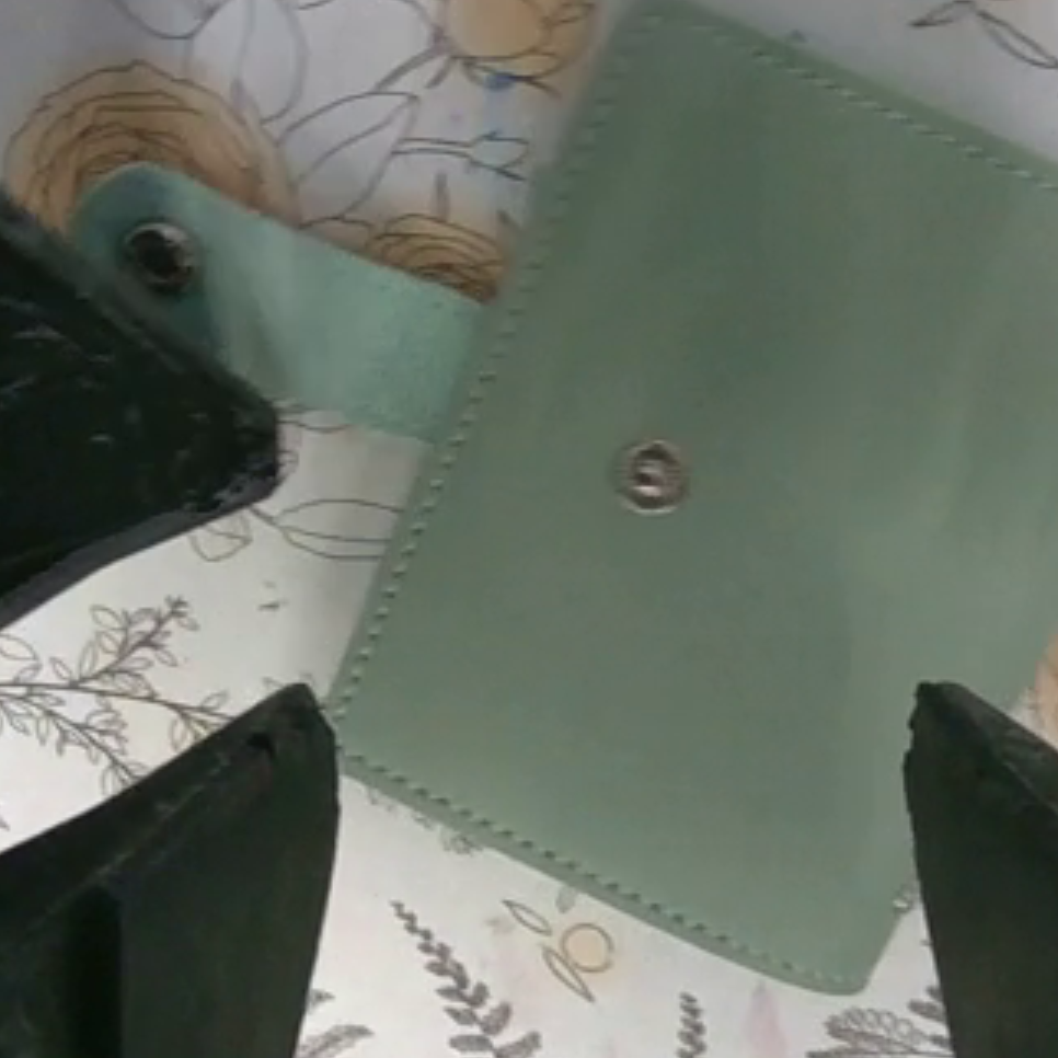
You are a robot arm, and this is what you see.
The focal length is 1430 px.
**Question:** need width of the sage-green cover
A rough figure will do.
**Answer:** Just about 81 mm.

